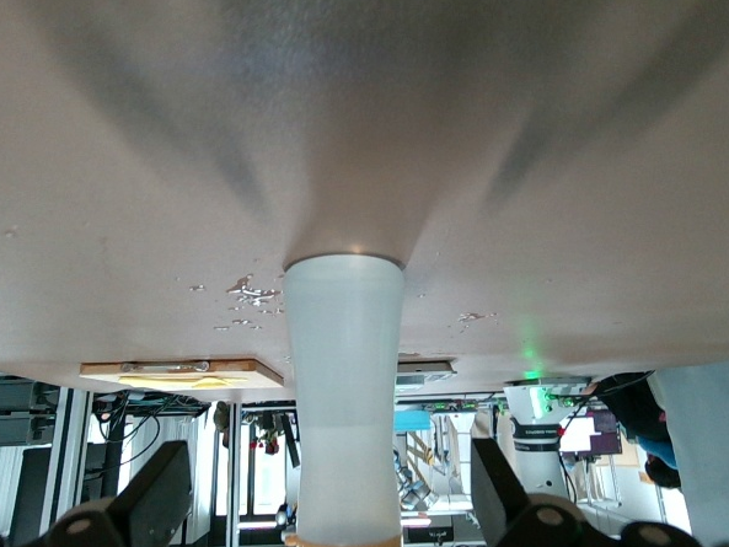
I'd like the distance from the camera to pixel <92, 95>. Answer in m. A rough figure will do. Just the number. 0.12
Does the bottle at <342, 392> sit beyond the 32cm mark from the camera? No
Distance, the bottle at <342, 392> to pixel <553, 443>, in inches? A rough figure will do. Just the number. 48
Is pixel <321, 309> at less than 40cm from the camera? Yes
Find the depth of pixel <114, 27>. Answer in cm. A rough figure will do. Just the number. 10
